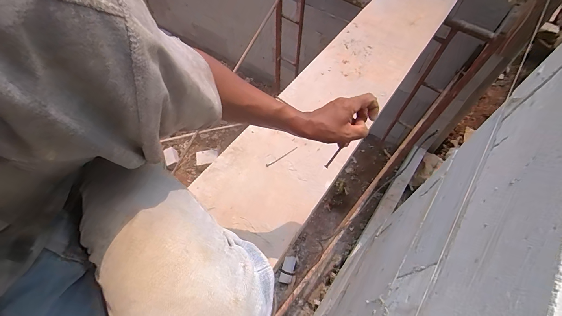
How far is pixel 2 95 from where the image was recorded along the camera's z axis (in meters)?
0.14

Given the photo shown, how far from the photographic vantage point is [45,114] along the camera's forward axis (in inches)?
6.02

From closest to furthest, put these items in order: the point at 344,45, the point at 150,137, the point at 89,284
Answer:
the point at 150,137 → the point at 89,284 → the point at 344,45

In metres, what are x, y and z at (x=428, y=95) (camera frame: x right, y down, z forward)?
(1.123, -0.474, 2.068)

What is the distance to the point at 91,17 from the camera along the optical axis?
154 millimetres

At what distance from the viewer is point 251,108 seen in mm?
419

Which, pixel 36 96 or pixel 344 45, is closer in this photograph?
pixel 36 96

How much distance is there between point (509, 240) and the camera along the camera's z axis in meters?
0.27

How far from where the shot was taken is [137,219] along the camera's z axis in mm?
251

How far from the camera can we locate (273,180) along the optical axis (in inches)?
28.43

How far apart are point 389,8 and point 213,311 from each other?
1298 mm

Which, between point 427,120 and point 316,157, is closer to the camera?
point 316,157

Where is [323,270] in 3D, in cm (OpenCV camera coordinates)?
(32.2, 86.2, 207.3)

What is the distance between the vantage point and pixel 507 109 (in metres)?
0.51

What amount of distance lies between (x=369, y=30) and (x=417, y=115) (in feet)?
4.62

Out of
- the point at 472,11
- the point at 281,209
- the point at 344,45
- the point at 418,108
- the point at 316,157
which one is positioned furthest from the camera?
the point at 418,108

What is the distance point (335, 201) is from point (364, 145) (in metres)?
0.91

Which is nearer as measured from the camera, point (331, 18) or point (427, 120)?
point (427, 120)

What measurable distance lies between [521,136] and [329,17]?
2.21 meters

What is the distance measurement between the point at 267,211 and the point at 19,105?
1.861 feet

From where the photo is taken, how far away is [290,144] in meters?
0.79

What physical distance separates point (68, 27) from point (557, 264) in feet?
1.16

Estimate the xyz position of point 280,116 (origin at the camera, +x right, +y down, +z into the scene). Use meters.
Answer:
(-0.002, -0.066, 0.432)
